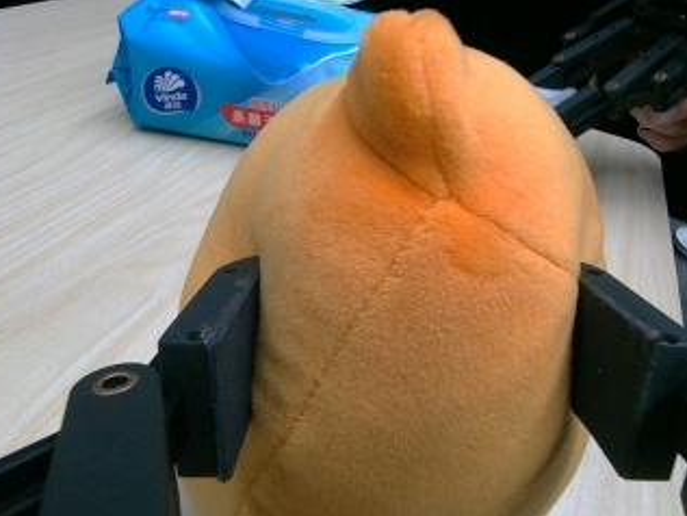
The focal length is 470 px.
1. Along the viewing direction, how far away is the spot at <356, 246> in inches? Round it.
Its depth is about 3 in.
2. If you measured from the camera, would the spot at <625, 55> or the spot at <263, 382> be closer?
It looks like the spot at <263, 382> is nearer.
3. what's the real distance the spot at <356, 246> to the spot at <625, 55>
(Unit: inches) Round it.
Around 11 in, point to point.
